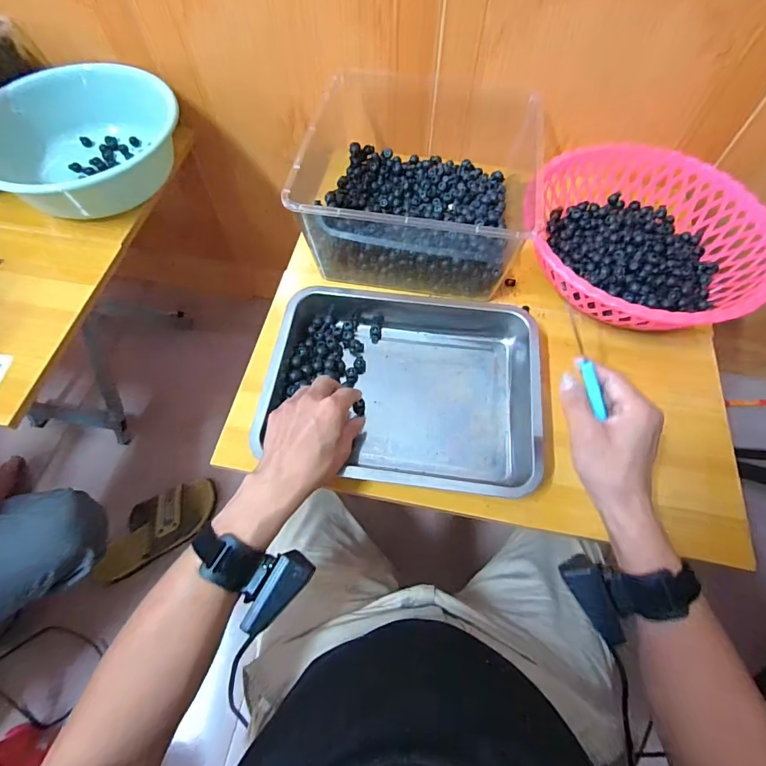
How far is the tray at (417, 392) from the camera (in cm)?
52.3
